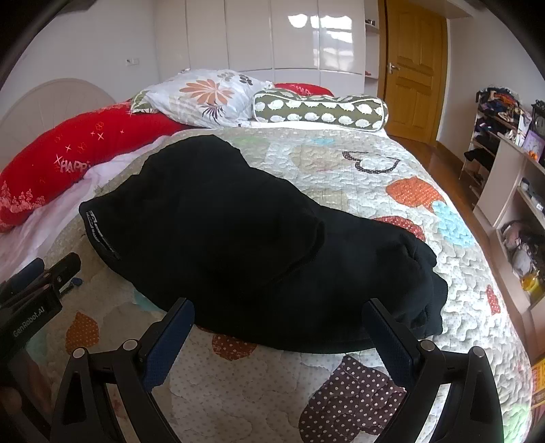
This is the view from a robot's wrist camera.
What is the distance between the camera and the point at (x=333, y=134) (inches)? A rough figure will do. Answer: Estimated at 19 inches.
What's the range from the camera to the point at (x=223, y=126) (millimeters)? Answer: Its depth is about 556 millimeters.
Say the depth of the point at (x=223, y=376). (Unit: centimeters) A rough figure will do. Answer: It's about 13 centimeters away.
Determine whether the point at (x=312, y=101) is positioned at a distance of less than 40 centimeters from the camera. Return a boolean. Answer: false
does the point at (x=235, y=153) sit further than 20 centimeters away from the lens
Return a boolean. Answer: true
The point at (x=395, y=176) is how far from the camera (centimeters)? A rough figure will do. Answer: I'd estimate 29 centimeters.
